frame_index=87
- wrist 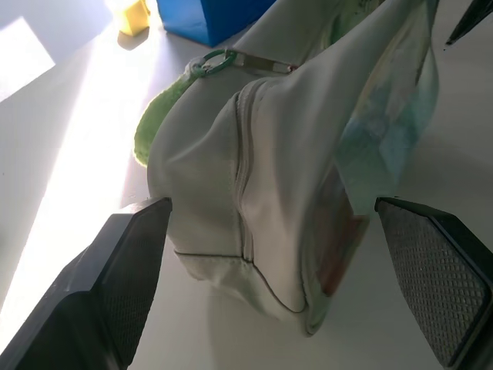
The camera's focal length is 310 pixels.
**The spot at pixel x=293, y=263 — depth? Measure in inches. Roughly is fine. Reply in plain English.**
Estimated at 4 in.

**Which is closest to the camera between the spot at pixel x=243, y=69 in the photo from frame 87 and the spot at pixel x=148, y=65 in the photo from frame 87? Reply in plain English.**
The spot at pixel x=243, y=69 in the photo from frame 87 is closer to the camera.

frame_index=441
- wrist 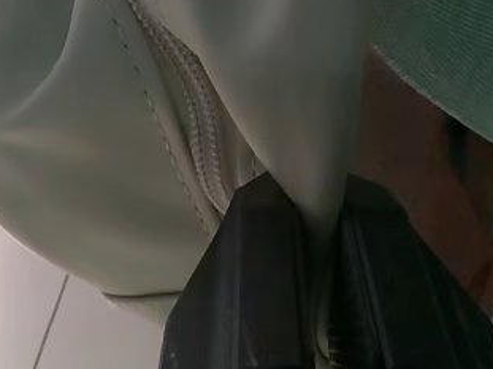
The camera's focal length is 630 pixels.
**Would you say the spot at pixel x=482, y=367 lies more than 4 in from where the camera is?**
nope

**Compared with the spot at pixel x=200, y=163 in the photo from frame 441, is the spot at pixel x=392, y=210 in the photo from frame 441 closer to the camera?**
yep

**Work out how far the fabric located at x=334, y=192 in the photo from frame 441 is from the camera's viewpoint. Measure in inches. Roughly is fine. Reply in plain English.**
That's 3 in.

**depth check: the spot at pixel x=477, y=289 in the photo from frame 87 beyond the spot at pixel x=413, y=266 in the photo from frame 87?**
nope

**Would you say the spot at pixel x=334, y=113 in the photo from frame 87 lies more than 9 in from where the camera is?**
nope

